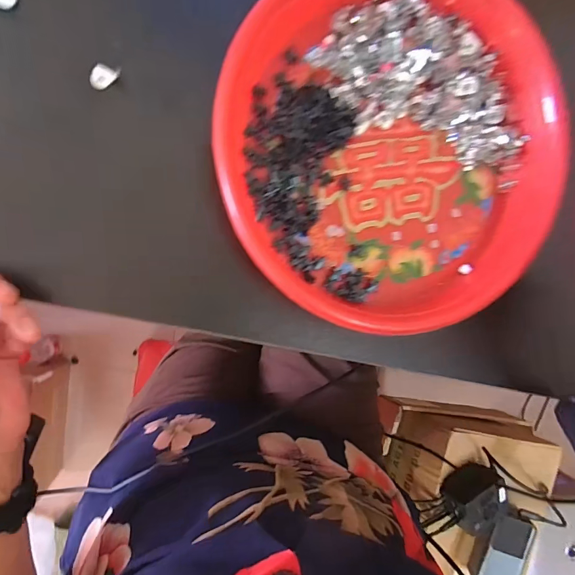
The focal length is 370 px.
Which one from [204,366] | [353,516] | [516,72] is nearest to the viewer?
[353,516]

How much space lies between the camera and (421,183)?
0.298 m

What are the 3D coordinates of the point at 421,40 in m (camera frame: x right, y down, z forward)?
(0.089, -0.167, 0.295)

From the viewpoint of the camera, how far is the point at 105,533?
26.2 cm

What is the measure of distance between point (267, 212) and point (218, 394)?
9.15 inches

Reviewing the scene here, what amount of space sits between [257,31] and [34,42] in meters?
0.168

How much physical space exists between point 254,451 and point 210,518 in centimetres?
8.1

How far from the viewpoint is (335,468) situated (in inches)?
13.21

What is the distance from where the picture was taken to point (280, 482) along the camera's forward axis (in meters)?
0.283

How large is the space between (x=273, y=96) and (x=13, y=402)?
266 mm

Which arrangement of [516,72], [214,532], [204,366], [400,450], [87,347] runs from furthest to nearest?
[87,347]
[400,450]
[204,366]
[516,72]
[214,532]

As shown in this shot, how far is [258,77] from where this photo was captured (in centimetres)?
26.4

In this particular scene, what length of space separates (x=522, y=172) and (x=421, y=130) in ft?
0.278

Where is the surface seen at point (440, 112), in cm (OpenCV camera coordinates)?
(10.6, -12.2, 30.2)

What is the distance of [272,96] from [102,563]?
0.370 m

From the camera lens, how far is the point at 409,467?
0.635 metres

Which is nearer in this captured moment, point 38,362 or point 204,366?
point 204,366

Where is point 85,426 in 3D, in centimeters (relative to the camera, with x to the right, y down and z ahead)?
(-54.8, 37.6, 90.1)

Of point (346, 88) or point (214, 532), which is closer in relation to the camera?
point (214, 532)

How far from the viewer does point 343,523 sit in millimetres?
263

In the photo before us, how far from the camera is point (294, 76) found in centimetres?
27.5

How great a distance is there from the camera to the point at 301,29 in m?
0.272

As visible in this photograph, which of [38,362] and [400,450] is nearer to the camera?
[400,450]
